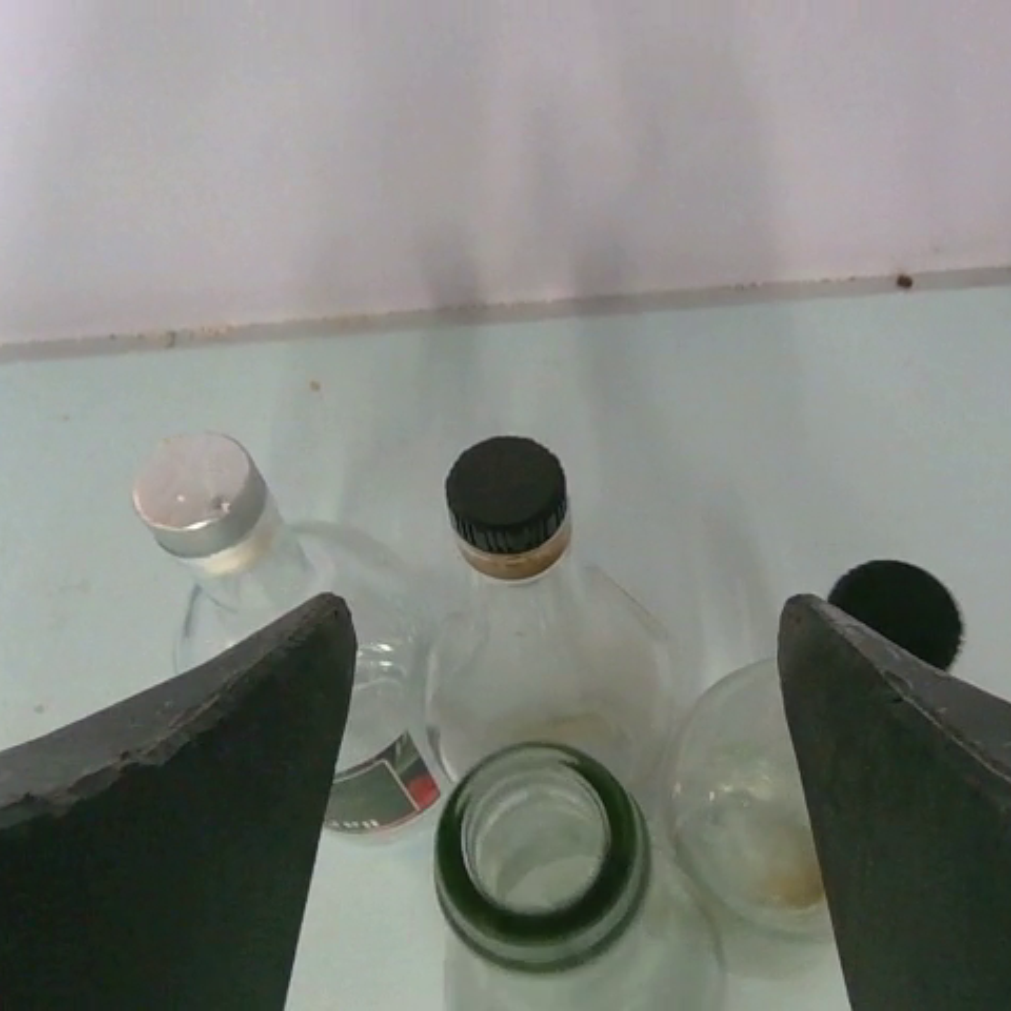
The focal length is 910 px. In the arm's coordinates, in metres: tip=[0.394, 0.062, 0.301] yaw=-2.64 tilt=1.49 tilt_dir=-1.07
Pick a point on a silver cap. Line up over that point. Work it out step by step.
Silver cap: at (201, 485)
Where the gripper would land: (622, 935)
Gap right in the picture ≈ -0.104 m
Gap up in the picture ≈ 0.075 m
Picture right, in the arm's axes = (cos(yaw), sin(yaw)) = (cos(-2.64), sin(-2.64)) = (-0.877, -0.481)
Picture up, in the arm's axes = (-sin(yaw), cos(yaw)) = (0.481, -0.877)
Move = gap right × picture right + gap up × picture up = -0.104 × (-0.877, -0.481) + 0.075 × (0.481, -0.877) = (0.127, -0.016) m
New position = tip + move = (0.394, 0.062) + (0.127, -0.016) = (0.521, 0.046) m
Distance to move = √(0.127² + (-0.016)²) = 0.128 m
Already lined up (within 0.02 m)? 0.128 ≥ 0.02, so no
